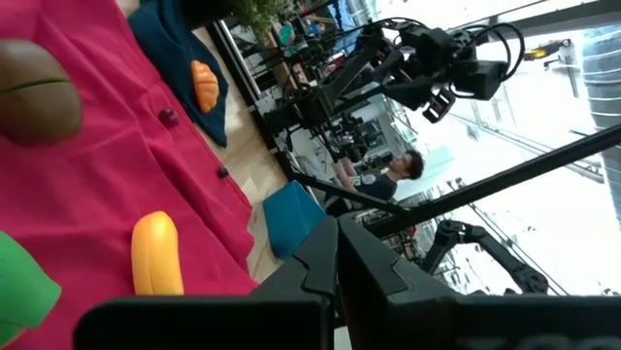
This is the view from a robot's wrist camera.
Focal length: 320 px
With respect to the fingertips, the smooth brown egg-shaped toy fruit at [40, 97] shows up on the left side of the frame.
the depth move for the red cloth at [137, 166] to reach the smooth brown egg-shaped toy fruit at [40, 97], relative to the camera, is closer
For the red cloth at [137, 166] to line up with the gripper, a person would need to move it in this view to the right.
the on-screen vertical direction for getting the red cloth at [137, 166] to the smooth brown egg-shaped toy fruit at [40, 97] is up
